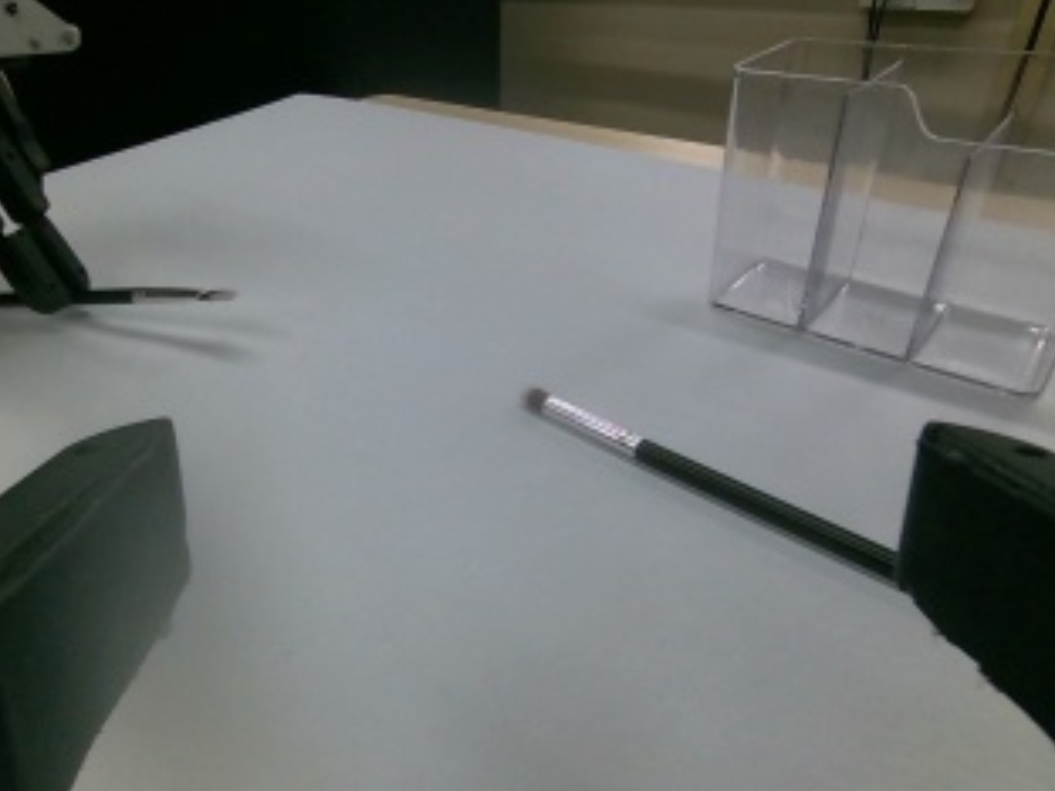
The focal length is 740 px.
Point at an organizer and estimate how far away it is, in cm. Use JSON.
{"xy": [934, 167], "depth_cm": 24.1}
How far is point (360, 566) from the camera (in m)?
0.22
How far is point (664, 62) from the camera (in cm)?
155.7
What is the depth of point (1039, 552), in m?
0.07
